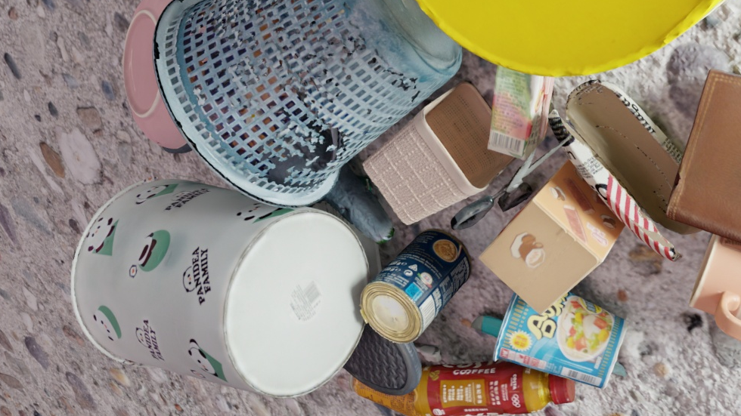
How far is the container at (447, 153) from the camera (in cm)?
66.7
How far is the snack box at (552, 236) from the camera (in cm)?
62.7
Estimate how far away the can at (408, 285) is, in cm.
73.4
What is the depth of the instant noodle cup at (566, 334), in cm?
67.9
